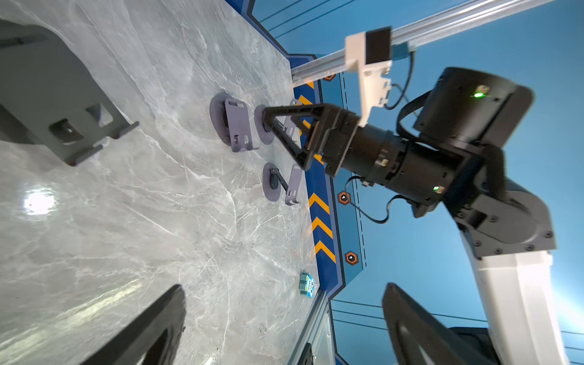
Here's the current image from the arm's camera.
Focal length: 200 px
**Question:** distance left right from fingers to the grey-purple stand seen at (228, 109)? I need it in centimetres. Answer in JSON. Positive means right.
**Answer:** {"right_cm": -8.9}

